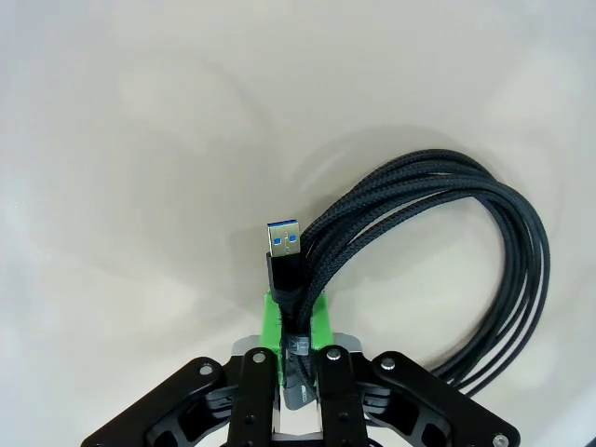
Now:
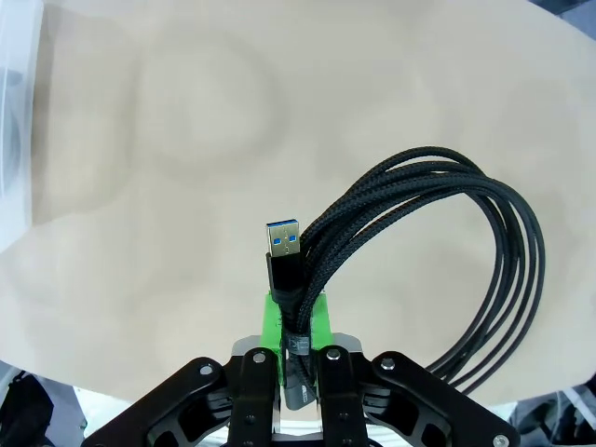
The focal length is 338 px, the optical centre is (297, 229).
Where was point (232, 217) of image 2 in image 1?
[106, 327]
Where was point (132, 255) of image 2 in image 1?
out of view
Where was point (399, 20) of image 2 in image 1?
out of view
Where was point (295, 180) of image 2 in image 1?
[220, 276]
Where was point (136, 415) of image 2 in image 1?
on the gripper
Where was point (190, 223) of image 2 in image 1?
[45, 323]
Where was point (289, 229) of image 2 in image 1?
moved
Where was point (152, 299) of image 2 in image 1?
[29, 400]
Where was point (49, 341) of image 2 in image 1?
out of view
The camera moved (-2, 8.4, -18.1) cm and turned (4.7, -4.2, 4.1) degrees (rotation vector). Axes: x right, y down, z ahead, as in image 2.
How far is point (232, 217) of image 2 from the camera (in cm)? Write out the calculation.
Match in image 1: (106, 327)
Lens distortion: too large to triangulate
Estimated depth ≈ 33.9 cm
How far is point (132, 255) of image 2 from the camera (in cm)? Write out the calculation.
Match in image 1: out of view, so can't triangulate
Estimated depth ≈ 34.8 cm
